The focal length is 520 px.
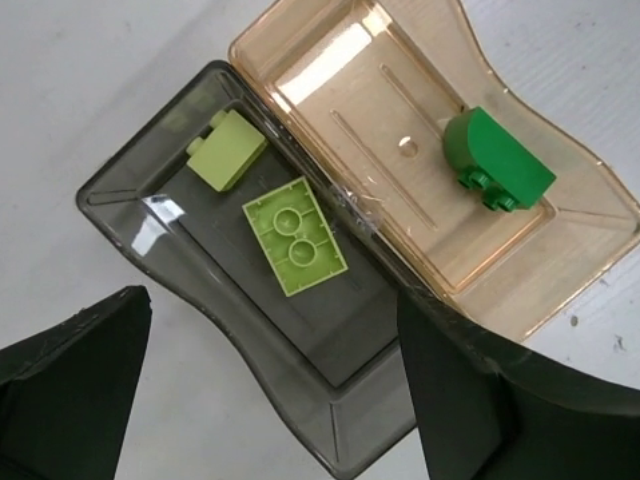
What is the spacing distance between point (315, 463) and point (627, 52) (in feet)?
0.854

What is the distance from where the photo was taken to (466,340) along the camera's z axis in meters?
0.101

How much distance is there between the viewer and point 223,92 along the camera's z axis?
0.213 m

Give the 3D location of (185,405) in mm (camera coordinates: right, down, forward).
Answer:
(-72, 88, 274)

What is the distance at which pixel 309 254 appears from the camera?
0.243 m

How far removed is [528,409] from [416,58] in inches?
8.54

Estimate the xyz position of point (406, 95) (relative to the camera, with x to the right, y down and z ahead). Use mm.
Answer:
(42, -70, 258)

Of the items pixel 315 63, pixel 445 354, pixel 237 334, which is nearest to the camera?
pixel 445 354

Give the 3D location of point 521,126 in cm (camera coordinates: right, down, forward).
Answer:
(8.5, -4.8, 22.6)

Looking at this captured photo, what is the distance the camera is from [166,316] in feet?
0.876

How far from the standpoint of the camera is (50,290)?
10.33 inches

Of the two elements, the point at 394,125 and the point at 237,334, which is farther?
the point at 394,125

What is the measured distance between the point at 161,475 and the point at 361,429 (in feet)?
0.401

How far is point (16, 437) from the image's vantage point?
3.06 inches

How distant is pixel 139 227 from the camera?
0.742 feet

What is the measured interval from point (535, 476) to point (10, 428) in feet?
0.246

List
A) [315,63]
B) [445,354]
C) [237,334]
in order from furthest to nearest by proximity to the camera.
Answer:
[315,63] > [237,334] > [445,354]

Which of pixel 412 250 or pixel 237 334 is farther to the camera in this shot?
pixel 412 250

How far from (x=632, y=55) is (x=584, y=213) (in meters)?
0.089

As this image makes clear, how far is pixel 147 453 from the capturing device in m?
0.276

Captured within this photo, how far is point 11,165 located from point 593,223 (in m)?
0.276

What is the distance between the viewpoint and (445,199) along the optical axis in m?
0.265
